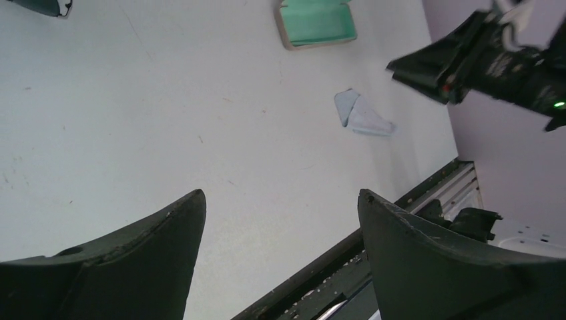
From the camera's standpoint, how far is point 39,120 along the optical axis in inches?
11.04

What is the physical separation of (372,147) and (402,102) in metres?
0.14

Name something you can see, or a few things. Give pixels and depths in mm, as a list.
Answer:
- bare white tabletop [133, 120]: 327 mm

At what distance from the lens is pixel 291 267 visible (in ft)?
1.43

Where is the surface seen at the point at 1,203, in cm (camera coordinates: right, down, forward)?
(-26.1, 3.9, 26.3)

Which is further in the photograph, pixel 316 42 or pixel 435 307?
pixel 316 42

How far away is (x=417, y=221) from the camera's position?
10.0cm

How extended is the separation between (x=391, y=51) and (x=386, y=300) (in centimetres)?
60.3

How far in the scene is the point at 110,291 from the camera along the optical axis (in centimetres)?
6.8

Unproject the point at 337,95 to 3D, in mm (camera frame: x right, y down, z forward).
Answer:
(94, -116, 509)

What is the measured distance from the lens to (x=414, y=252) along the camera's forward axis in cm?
8.5

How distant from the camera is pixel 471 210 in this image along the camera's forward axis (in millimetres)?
524

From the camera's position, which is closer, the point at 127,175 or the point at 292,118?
the point at 127,175

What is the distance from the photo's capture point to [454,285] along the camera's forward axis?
6.5 centimetres

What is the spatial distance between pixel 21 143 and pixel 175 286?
27.6 cm

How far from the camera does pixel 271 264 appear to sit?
1.371 ft

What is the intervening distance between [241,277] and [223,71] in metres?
0.28

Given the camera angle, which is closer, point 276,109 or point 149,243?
point 149,243
